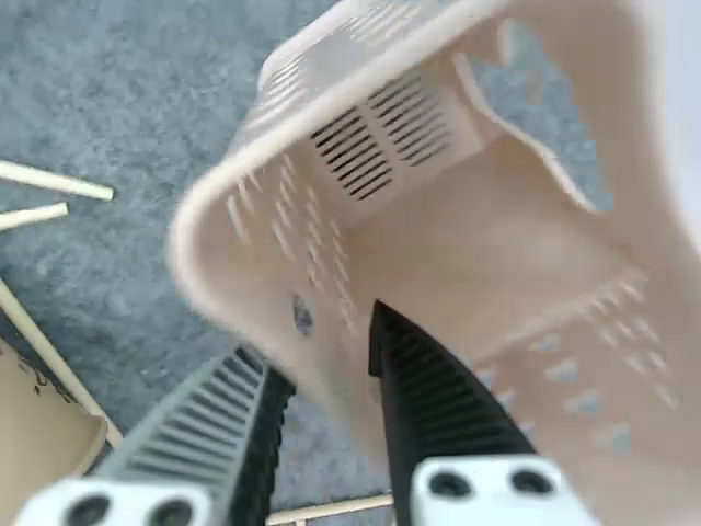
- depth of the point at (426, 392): 93mm
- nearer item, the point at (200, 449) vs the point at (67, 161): the point at (200, 449)
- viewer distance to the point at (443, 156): 252mm
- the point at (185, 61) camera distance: 198mm
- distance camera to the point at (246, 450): 88mm
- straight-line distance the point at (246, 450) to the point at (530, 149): 214mm
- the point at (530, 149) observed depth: 249mm
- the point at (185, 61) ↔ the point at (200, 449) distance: 162mm
